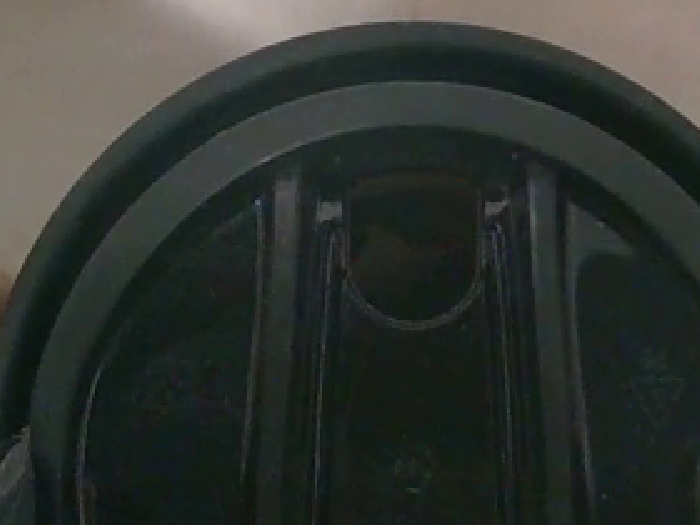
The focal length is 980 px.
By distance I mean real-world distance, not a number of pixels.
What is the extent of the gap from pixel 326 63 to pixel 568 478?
42 mm

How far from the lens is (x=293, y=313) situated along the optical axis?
8.4 cm

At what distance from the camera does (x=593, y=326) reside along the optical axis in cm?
8.5

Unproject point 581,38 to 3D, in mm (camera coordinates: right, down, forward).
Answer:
(48, -46, 198)

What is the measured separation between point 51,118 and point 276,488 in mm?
131

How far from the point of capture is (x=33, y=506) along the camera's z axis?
85mm

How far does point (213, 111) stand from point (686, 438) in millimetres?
50

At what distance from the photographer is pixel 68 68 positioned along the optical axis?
19.4cm

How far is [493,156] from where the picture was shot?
0.084 meters

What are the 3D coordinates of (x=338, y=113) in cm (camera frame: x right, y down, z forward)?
(-0.1, -1.3, 8.3)

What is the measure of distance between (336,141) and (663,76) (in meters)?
0.136

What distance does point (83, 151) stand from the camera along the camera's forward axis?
19.3 centimetres

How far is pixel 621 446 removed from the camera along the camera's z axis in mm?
85

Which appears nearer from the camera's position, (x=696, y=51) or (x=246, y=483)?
(x=246, y=483)

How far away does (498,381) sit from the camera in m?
0.085

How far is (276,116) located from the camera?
8.4 cm

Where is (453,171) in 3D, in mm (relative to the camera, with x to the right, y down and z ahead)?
(9, -8, 84)

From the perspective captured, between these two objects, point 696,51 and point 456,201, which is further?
point 696,51

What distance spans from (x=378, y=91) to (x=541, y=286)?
0.071 feet

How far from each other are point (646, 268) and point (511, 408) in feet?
0.056
